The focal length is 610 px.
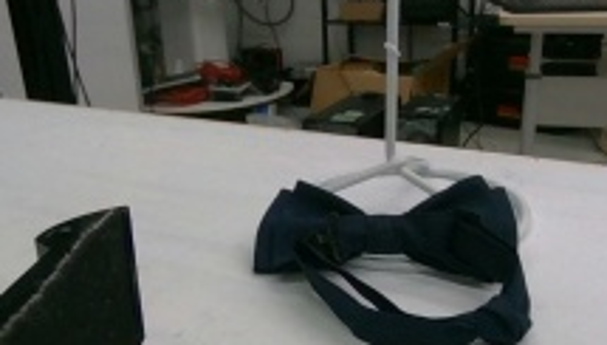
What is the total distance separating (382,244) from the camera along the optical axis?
271 millimetres

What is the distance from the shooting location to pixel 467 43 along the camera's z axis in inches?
106.38

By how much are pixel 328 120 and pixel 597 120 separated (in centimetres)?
78.3

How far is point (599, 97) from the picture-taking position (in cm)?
173.3

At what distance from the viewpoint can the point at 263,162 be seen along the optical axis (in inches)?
17.05

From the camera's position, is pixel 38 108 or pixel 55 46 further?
pixel 55 46

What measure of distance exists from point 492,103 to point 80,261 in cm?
286.5

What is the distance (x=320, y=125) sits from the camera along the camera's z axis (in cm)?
170.0

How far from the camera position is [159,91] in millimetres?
3049

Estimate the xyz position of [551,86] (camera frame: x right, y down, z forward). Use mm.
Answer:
(711, -244, 1742)

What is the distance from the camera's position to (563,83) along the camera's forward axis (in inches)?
68.47

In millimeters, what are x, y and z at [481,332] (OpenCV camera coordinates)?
(64, 57, 213)

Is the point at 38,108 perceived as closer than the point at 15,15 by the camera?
Yes

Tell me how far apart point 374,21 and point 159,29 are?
1116mm

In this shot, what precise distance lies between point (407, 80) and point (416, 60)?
2.127 feet

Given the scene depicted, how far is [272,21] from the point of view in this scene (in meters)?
3.567

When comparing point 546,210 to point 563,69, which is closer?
point 546,210
